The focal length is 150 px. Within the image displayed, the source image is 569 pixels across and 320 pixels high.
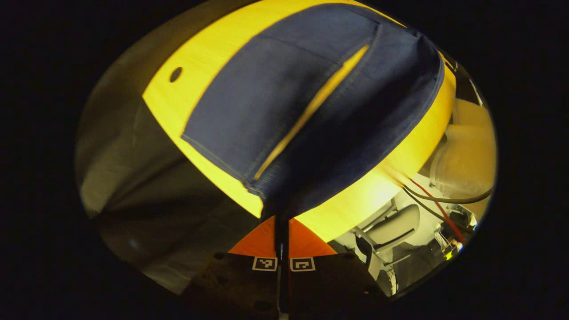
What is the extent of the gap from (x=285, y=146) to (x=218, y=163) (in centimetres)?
14.3

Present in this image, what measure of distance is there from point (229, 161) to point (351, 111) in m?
0.23

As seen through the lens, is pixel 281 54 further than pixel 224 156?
No

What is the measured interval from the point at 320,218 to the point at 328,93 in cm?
27.1

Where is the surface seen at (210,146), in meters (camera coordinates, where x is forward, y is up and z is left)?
(0.251, 0.037, 0.144)

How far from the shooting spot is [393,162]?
219 mm

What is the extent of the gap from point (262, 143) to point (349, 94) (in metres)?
0.17

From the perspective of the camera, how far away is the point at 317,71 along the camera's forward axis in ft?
0.56

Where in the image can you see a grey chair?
[391, 226]

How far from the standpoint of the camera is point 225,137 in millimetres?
239

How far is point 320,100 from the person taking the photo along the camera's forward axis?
189 mm

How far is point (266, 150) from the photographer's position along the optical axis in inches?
9.21

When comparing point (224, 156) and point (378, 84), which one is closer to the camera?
point (378, 84)

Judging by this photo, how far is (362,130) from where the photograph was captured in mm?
175

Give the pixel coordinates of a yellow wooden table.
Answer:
[200, 58]

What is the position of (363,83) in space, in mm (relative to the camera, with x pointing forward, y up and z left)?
(159, 136, -119)

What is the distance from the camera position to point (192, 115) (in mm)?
234

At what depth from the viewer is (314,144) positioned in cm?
20.8

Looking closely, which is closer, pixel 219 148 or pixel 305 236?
pixel 305 236
